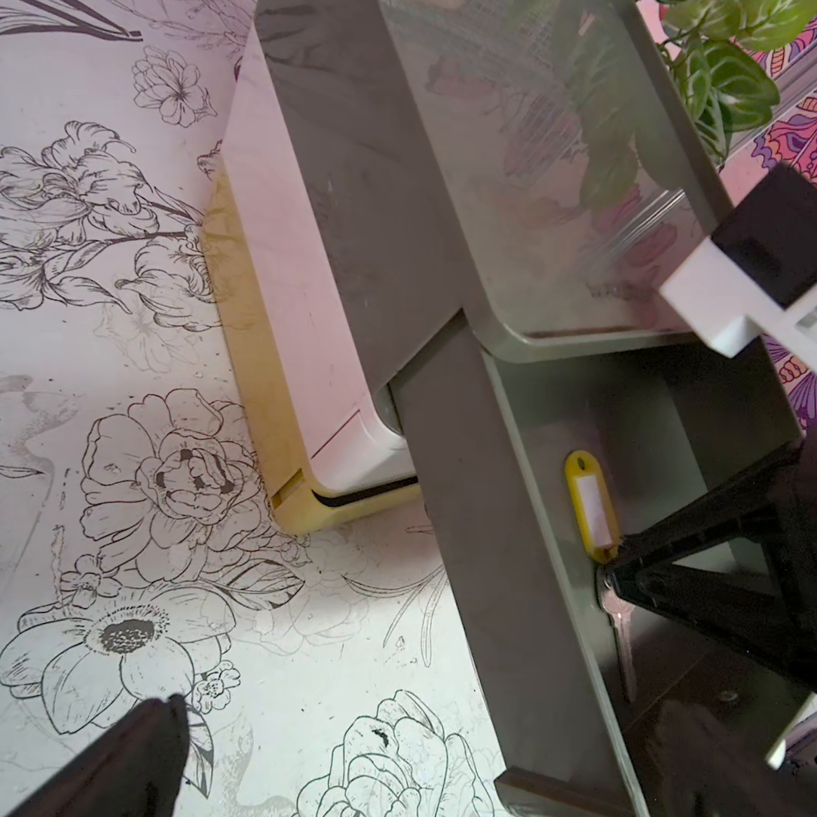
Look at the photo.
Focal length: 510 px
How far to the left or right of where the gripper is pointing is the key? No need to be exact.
8 cm right
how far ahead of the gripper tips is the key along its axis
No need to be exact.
10 cm
